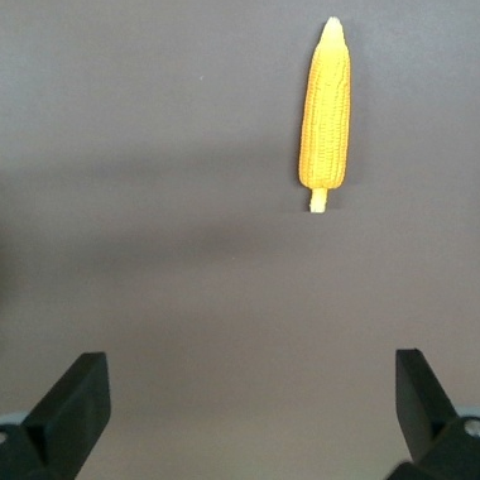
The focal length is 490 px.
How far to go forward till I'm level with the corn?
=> 0.36 m
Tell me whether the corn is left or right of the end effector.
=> Right
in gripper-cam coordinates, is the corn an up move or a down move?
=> Up
